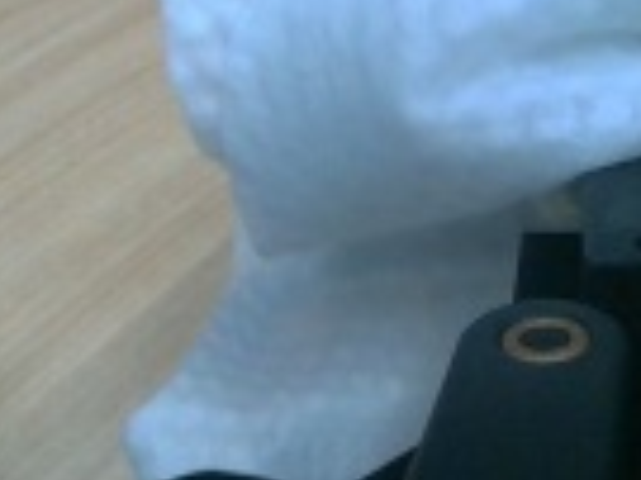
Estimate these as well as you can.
Of the white wet wipe at (467, 49) and the surface at (358, 311), the camera is farther from the surface at (358, 311).
Relative to the camera, the surface at (624, 411) sits at a depth of 6 cm.
The camera is separated from the surface at (26, 453) by 18 cm.
From the lens, the surface at (21, 411) is about 18 cm away.
Measured from the camera, the farther of the surface at (524, 320) and the surface at (254, 434) is the surface at (254, 434).
The surface at (486, 449) is at a depth of 6 cm.
The surface at (624, 411) and the white wet wipe at (467, 49) sit about 4 cm from each other.
